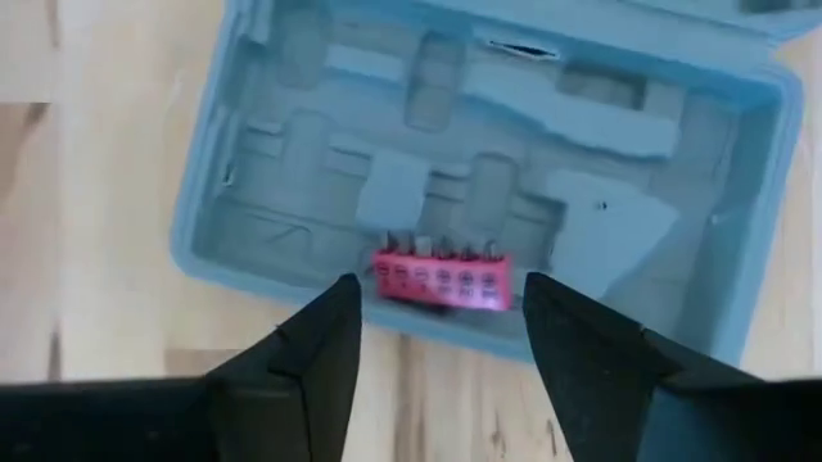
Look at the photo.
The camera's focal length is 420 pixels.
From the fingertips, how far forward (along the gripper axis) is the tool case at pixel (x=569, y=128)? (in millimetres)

Approx. 57 mm.

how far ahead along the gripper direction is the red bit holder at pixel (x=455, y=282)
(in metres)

Roughly 0.028 m.

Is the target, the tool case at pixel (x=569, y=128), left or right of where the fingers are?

Right, judging by the image.

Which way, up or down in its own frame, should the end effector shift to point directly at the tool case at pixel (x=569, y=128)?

The gripper should go up.

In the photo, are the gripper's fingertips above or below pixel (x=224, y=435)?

In the photo, the gripper's fingertips are above pixel (x=224, y=435).

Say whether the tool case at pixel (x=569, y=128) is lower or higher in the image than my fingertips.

In the image, the tool case at pixel (x=569, y=128) appears higher than the fingertips.

